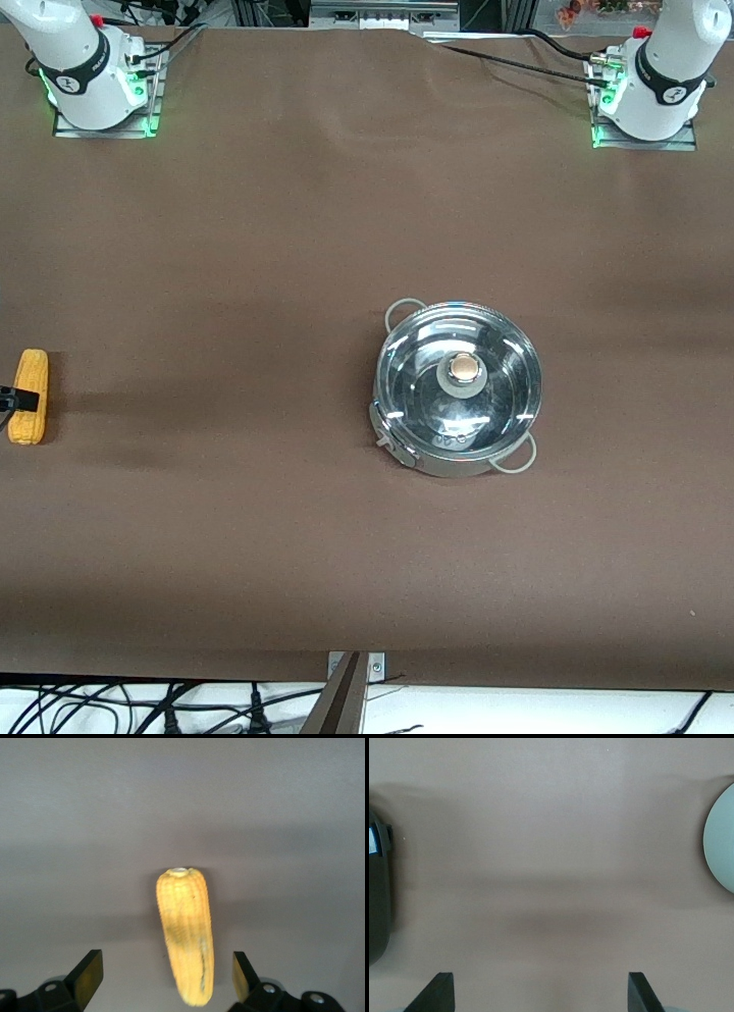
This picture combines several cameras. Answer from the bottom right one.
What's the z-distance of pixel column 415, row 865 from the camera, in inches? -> 24.3 inches
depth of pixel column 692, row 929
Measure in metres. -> 0.615 metres
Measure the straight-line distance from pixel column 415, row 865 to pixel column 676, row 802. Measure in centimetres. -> 54.1 centimetres
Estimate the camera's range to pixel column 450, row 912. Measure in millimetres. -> 635 millimetres
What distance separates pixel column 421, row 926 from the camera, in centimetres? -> 64.5 centimetres
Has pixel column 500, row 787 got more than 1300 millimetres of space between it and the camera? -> No
